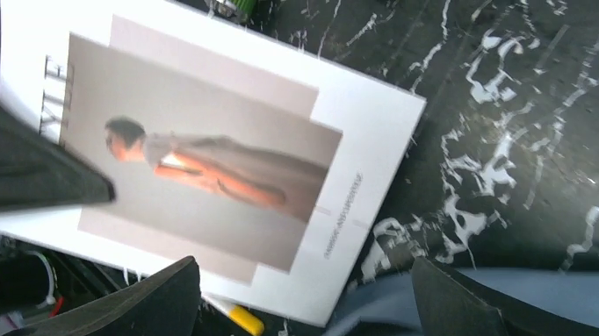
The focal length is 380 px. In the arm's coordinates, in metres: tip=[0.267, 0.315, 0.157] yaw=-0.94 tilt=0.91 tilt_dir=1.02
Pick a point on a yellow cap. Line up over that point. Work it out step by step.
Yellow cap: pixel (241, 316)
Spot straight below the gripper: (362, 236)
Error right in the image ~ -0.121 m
Error up in the image ~ -0.078 m
Image right, in the arm's axes = (cos(yaw), sin(yaw)) = (cos(-0.94), sin(-0.94)) = (0.590, -0.808)
Image up, in the arm's axes = (-sin(yaw), cos(yaw)) = (0.808, 0.590)
Move = error right * image right + error up * image up = -0.121 * (0.590, -0.808) + (-0.078) * (0.808, 0.590) = (-0.134, 0.052) m
Target = tip + move = (0.267, 0.315) + (-0.134, 0.052) = (0.133, 0.367) m
Distance to move = sqrt((-0.134)**2 + 0.052**2) = 0.144 m
Already lined up (within 0.02 m)? 0.144 >= 0.02, so no
